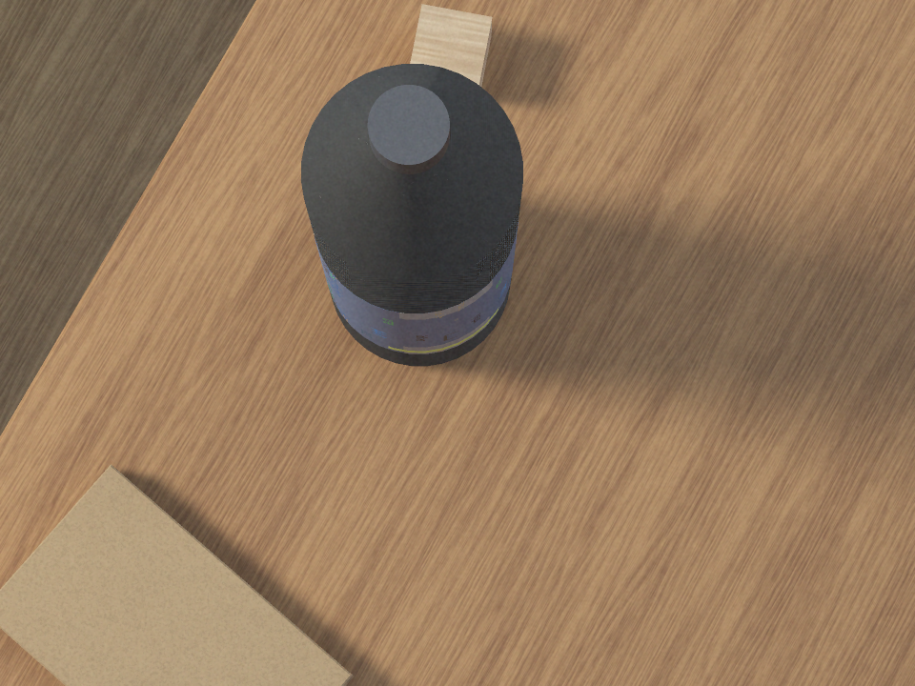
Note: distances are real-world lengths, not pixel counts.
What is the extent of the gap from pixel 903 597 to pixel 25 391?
0.93 m

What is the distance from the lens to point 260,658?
1.19 meters

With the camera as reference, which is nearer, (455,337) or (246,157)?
(455,337)

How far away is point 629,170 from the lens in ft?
4.10

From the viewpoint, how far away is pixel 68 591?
1198 mm

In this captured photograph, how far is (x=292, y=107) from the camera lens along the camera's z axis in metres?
1.25

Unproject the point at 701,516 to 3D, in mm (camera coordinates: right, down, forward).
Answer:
(116, 83, 1224)

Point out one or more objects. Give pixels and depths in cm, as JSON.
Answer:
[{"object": "bottle", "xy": [415, 210], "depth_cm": 97.1}]

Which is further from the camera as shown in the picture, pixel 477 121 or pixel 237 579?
pixel 237 579

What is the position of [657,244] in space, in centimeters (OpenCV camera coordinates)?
(9.7, -4.8, 124.5)

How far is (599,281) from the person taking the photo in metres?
1.24

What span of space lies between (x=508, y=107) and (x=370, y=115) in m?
0.33

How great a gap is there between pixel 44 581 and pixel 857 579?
0.38m

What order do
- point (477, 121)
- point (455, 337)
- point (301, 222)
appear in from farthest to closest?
point (301, 222) > point (455, 337) > point (477, 121)

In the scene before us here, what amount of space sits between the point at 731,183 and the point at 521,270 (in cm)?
11.1

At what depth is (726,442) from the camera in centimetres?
123.0

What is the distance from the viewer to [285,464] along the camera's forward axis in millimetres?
1228

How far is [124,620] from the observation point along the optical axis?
119.6cm
